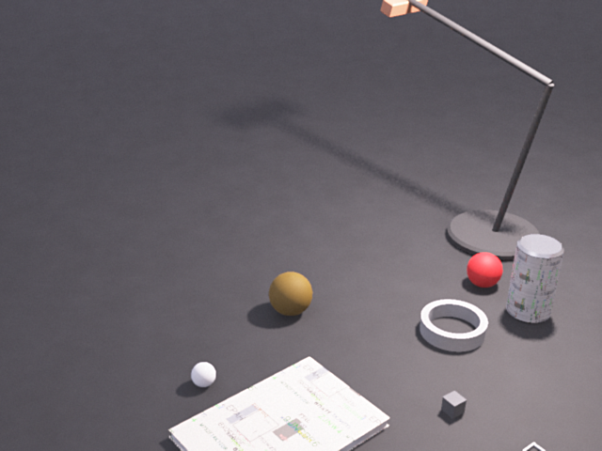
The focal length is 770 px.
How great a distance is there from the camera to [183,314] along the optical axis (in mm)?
1172

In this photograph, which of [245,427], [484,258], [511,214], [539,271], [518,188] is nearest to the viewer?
[245,427]

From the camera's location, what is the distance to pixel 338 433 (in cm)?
93.7

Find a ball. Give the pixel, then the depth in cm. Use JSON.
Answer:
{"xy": [484, 270], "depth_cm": 121.6}

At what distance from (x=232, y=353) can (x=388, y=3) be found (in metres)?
0.680

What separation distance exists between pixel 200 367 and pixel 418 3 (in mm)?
755

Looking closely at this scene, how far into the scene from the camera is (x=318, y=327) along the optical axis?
114.8cm

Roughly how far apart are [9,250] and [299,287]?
545mm

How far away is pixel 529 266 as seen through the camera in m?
1.119

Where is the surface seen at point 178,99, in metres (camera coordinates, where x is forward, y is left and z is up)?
(2.019, 0.324, 0.334)

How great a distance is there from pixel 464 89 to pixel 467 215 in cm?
77.7

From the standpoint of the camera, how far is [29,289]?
4.013 feet

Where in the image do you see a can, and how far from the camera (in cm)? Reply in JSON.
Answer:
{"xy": [534, 278], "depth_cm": 112.3}

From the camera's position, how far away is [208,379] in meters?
1.010

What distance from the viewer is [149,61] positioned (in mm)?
2308

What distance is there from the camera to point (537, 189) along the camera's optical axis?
157.0 centimetres

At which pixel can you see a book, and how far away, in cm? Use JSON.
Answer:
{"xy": [285, 416], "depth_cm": 96.1}

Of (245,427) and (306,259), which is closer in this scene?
(245,427)

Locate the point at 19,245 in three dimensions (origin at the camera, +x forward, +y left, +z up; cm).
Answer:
(134.4, 49.8, -3.6)

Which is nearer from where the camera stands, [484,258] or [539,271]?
[539,271]
